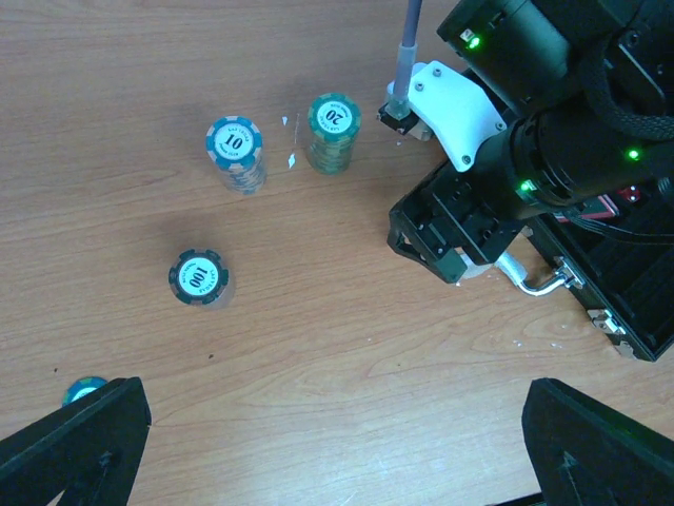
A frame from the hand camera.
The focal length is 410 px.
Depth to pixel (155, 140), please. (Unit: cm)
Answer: About 35.7 cm.
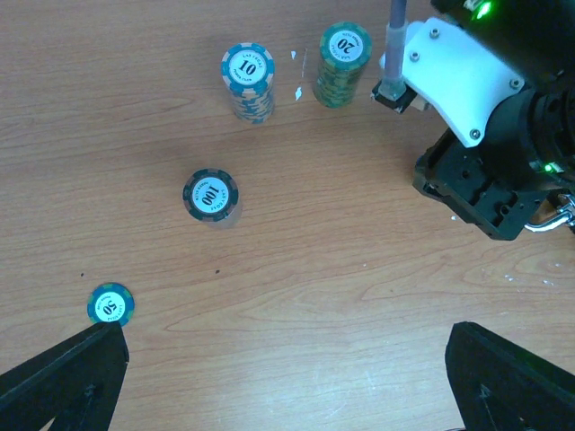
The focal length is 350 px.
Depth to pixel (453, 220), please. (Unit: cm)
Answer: About 32.3 cm.
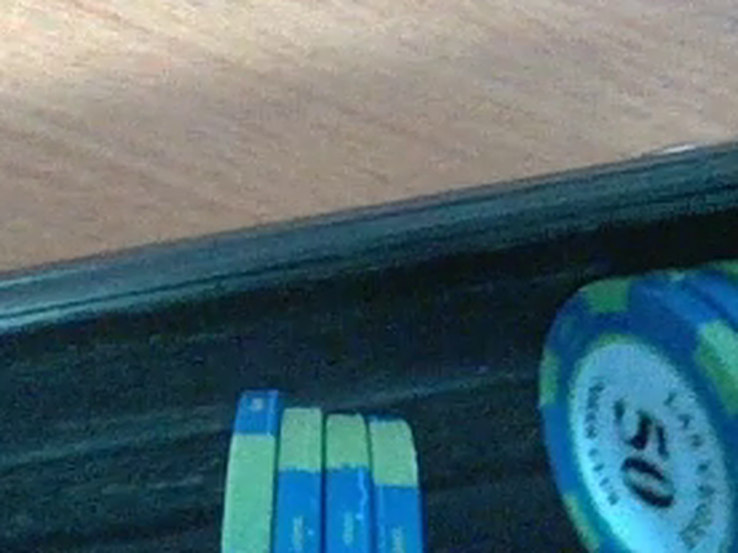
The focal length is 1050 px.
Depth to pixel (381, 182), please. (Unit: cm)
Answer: About 13.8 cm.
